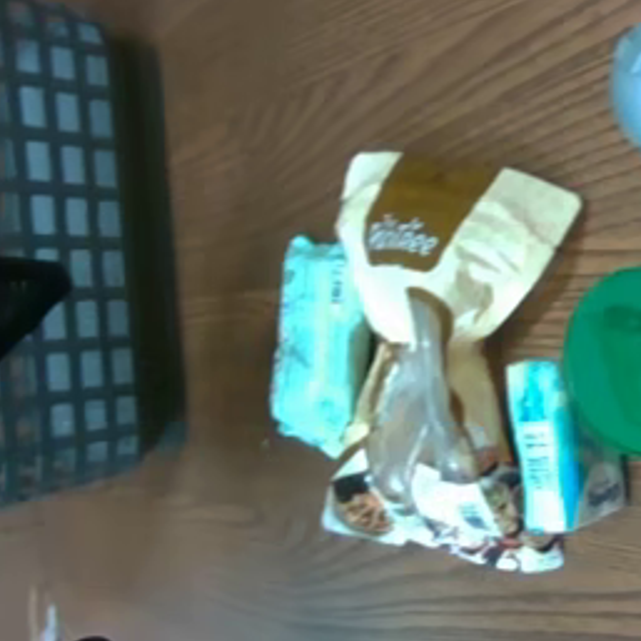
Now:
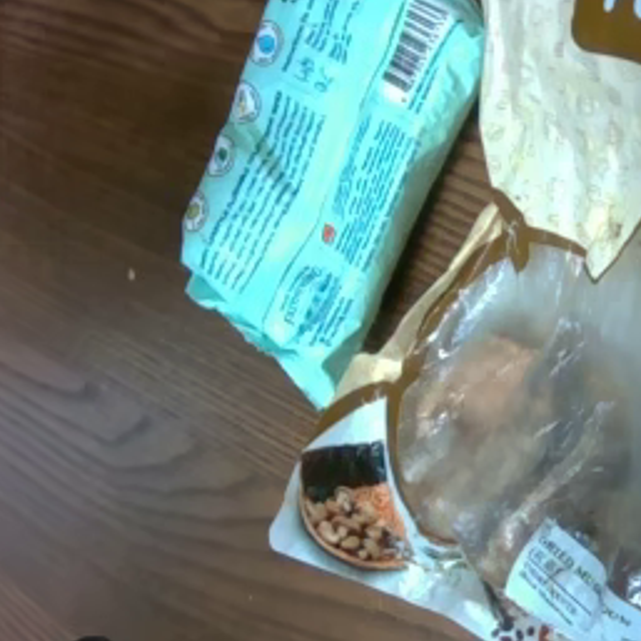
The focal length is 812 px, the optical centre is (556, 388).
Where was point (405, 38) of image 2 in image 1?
[334, 282]
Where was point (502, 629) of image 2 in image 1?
[436, 537]
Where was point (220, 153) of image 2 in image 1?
[277, 360]
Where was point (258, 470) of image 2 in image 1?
hidden
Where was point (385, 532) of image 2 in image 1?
[380, 512]
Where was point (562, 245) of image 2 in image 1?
[403, 345]
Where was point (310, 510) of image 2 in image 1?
[340, 507]
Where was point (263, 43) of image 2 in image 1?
[284, 305]
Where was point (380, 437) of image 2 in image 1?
[366, 466]
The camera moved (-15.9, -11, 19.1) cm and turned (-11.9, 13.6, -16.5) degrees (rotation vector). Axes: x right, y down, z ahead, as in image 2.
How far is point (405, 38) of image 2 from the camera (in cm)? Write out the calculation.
Same point in image 1: (334, 282)
Lens distortion: small
Corrected for the turn = (334, 282) rotated by (11.9, -13.6, 16.5) degrees = (163, -16)
Parallax in x = 163 - 405 = -242 px
Pixels from centre = 163 - 556 = -393 px
Depth = (focal length * move right - pixels from centre * move ahead) / parallax = (812 * (-15.9) - (-393) * 19.1) / (-242) = (-12910.8 - (-7506.3)) / (-242) = -5404.5 / (-242) = 22.3 cm
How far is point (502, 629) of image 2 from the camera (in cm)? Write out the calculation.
Same point in image 1: (436, 537)
Lens distortion: small
Corrected for the turn = (436, 537) rotated by (11.9, -13.6, 16.5) degrees = (217, 301)
Parallax in y = 301 - 629 = -328 px
Pixels from centre = 301 - 388 = -87 px
Depth = (focal length * move down - pixels from centre * move ahead) / parallax = (812 * (-11) - (-87) * 19.1) / (-328) = (-8932 - (-1661.7)) / (-328) = -7270.3 / (-328) = 22.2 cm
